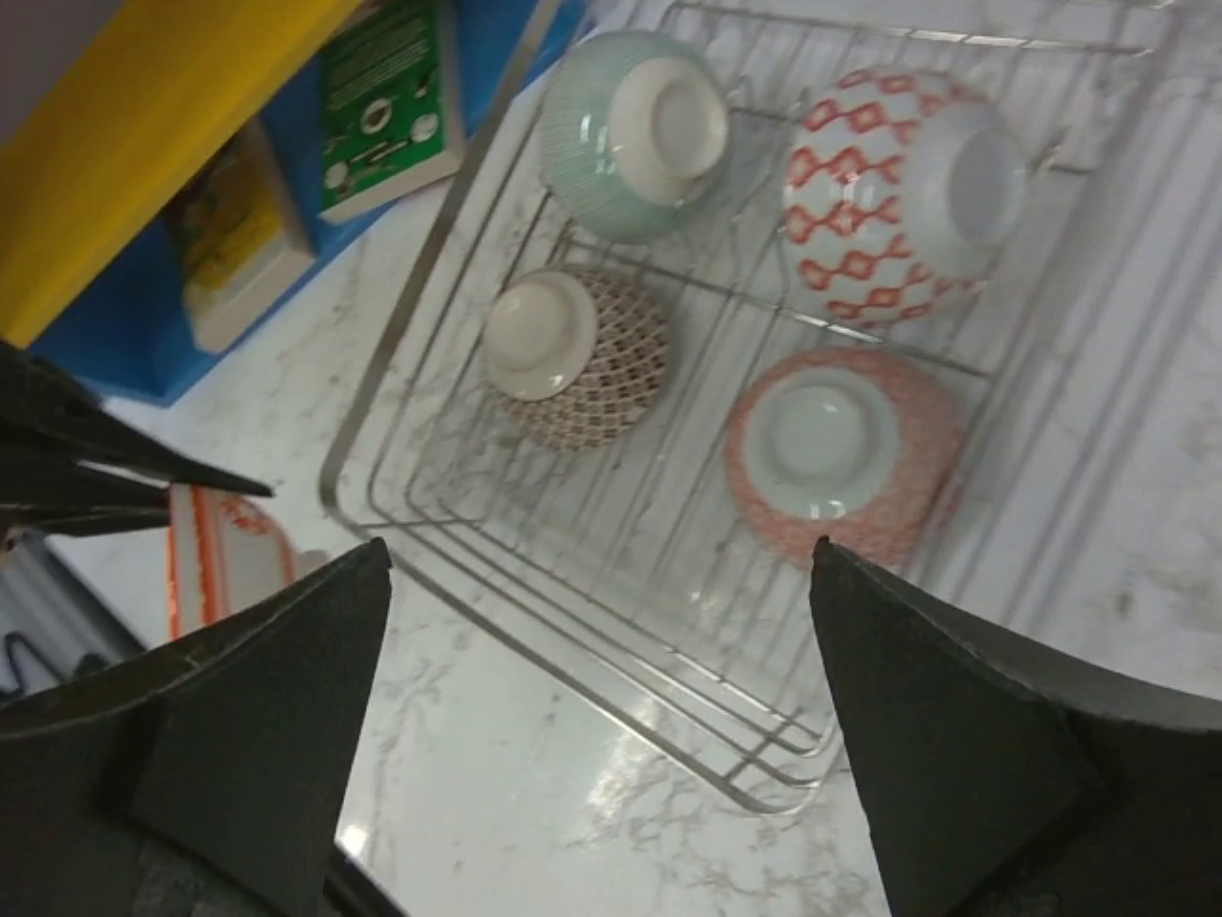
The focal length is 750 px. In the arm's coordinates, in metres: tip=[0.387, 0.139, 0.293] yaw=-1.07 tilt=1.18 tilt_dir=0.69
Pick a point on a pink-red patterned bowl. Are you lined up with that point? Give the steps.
Pink-red patterned bowl: pixel (909, 421)
Spot straight below the gripper: (821, 626)
Gap right in the image: about 0.056 m
Gap up in the image: about 0.082 m
Image right, in the arm's axes = (cos(yaw), sin(yaw)) = (cos(-1.07), sin(-1.07)) = (0.480, -0.877)
Image up, in the arm's axes = (-sin(yaw), cos(yaw)) = (0.877, 0.480)
Move = gap right * image right + gap up * image up = 0.056 * (0.480, -0.877) + 0.082 * (0.877, 0.480) = (0.099, -0.010) m
Goal = tip + move = (0.387, 0.139) + (0.099, -0.010) = (0.486, 0.129) m
Length of the move = sqrt(0.099^2 + (-0.010)^2) = 0.100 m
Lined up (within 0.02 m)? 0.100 >= 0.02, so no
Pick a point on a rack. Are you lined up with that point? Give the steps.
Rack: pixel (608, 562)
Spot straight below the gripper: (821, 626)
Gap right in the image: about -0.124 m
Gap up in the image: about 0.043 m
Image right, in the arm's axes = (cos(yaw), sin(yaw)) = (cos(-1.07), sin(-1.07)) = (0.480, -0.877)
Image up, in the arm's axes = (-sin(yaw), cos(yaw)) = (0.877, 0.480)
Move = gap right * image right + gap up * image up = -0.124 * (0.480, -0.877) + 0.043 * (0.877, 0.480) = (-0.022, 0.129) m
Goal = tip + move = (0.387, 0.139) + (-0.022, 0.129) = (0.365, 0.268) m
Length of the move = sqrt((-0.022)^2 + 0.129^2) = 0.131 m
Lined up (within 0.02 m)? 0.131 >= 0.02, so no
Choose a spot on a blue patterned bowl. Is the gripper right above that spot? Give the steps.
Blue patterned bowl: pixel (634, 128)
Spot straight below the gripper: (821, 626)
Gap right in the image: about -0.050 m
Gap up in the image: about 0.233 m
Image right, in the arm's axes = (cos(yaw), sin(yaw)) = (cos(-1.07), sin(-1.07)) = (0.480, -0.877)
Image up, in the arm's axes = (-sin(yaw), cos(yaw)) = (0.877, 0.480)
Move = gap right * image right + gap up * image up = -0.050 * (0.480, -0.877) + 0.233 * (0.877, 0.480) = (0.180, 0.156) m
Goal = tip + move = (0.387, 0.139) + (0.180, 0.156) = (0.567, 0.295) m
Length of the move = sqrt(0.180^2 + 0.156^2) = 0.238 m
Lined up (within 0.02 m)? 0.238 >= 0.02, so no
